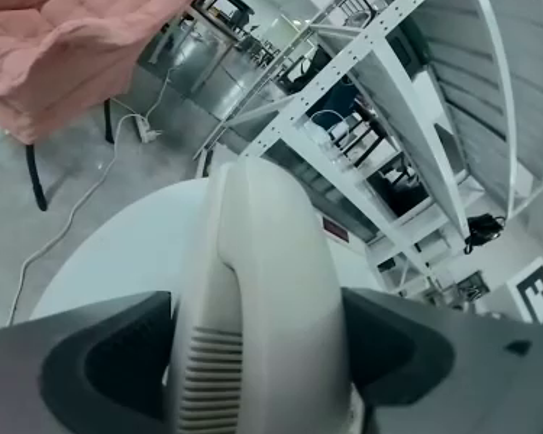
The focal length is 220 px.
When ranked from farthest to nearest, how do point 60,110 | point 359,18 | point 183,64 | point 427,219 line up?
point 427,219 → point 183,64 → point 359,18 → point 60,110

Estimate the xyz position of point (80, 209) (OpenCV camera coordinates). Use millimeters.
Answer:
(-708, -6, 644)

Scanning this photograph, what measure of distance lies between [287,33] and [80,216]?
21.251ft

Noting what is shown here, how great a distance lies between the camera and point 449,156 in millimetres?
4129

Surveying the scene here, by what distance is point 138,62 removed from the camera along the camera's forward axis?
85.1 centimetres

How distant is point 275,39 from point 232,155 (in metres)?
5.588

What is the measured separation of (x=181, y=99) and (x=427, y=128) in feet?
3.880

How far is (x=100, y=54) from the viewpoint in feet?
1.165

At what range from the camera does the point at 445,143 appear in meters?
4.269

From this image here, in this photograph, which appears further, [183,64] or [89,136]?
[183,64]

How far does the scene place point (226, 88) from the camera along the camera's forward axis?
1.606 metres

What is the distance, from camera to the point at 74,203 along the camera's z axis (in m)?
0.633

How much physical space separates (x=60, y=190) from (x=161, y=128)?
2.304 feet

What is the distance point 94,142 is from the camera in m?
0.789

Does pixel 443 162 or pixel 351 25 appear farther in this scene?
pixel 443 162

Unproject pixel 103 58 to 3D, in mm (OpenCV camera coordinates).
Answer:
(-441, -404, 380)

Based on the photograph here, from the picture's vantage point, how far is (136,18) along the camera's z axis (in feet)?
1.303
